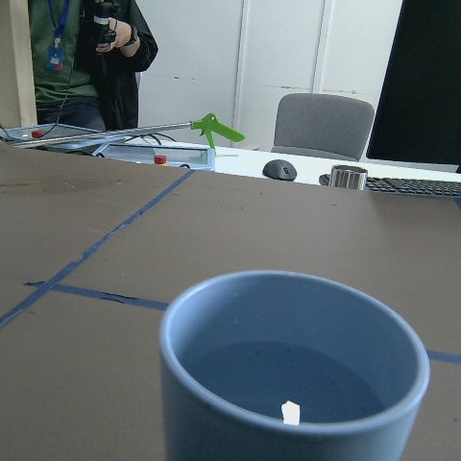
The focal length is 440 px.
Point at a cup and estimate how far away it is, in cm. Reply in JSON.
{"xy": [255, 341], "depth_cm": 17.1}
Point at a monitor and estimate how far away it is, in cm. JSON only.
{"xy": [460, 76], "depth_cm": 67.7}
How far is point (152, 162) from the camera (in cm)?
104.4
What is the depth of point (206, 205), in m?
0.56
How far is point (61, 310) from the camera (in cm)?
32.2
